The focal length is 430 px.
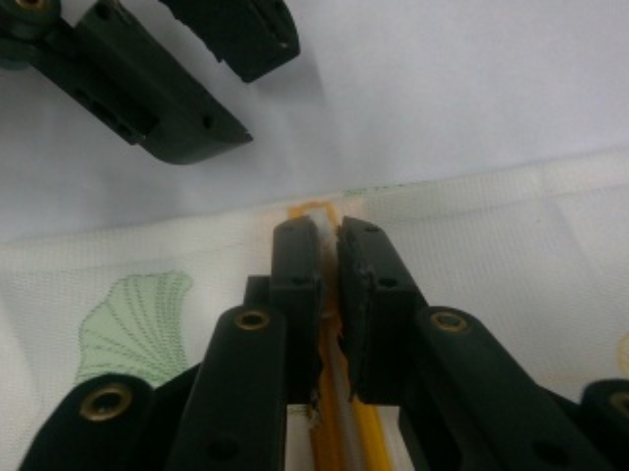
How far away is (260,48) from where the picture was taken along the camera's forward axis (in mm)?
116

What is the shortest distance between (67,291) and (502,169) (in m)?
0.132

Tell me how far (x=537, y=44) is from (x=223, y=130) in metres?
0.126

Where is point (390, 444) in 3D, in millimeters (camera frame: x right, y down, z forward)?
(15, 43, 90)

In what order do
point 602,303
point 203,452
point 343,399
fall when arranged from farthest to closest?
point 602,303, point 343,399, point 203,452

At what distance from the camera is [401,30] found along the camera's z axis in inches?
6.23

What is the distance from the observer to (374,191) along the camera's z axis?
0.428ft

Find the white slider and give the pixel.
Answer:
(325,228)

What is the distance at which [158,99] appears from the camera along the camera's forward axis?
0.087 m

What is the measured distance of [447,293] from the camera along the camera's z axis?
11.9 centimetres

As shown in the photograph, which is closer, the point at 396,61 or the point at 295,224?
the point at 295,224

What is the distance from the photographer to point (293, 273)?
0.076 metres

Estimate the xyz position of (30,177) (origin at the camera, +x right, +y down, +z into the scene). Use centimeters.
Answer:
(-8.8, -1.8, 12.6)

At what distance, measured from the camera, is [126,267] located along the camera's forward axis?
0.116 m

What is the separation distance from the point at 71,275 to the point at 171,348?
0.118ft

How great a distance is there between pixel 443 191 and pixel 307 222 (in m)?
0.053

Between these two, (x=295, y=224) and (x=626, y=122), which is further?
(x=626, y=122)

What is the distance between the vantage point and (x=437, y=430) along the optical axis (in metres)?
0.065
